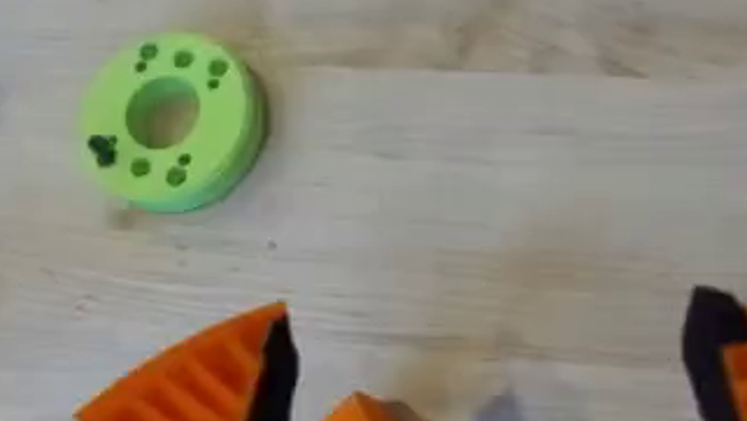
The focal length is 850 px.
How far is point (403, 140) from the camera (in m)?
0.409
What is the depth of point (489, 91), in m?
0.408
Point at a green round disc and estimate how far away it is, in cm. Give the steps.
Position in the image: (171, 105)
Edges: (107, 188), (237, 59)
Size in pixels = √((237 − 107)² + (188 − 59)²) = 183 px
Actual size ≈ 8.7 cm
Distance from the camera = focal length × actual size ÷ size in pixels = 850 × 8.7 ÷ 183 = 40.4 cm
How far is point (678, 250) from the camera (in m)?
0.379
